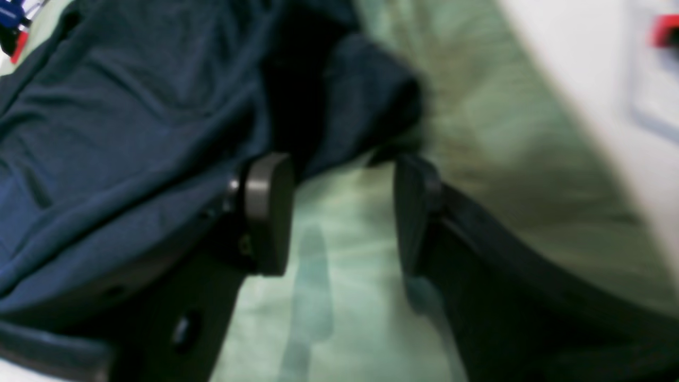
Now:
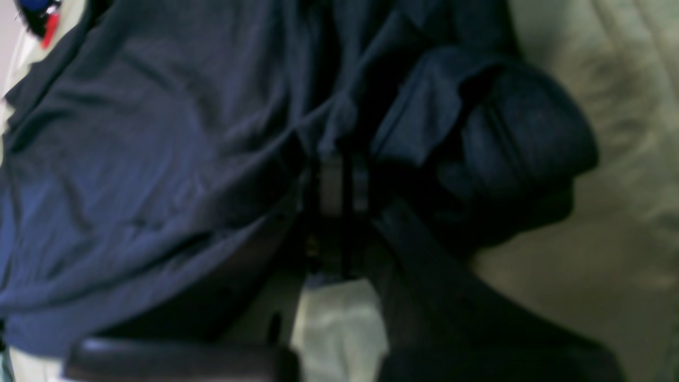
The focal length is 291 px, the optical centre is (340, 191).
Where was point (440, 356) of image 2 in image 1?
on the gripper
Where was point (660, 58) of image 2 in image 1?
[425, 57]
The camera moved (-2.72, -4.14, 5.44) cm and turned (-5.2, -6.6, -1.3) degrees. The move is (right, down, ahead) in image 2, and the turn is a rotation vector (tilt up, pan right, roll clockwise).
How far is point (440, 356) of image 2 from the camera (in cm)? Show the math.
Same point in image 1: it moves with the camera, so can't triangulate
Estimated depth ~ 3.9 cm
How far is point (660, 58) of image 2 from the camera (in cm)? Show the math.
Same point in image 1: (425, 57)
Lens distortion: too large to triangulate
Estimated depth ~ 7.7 cm
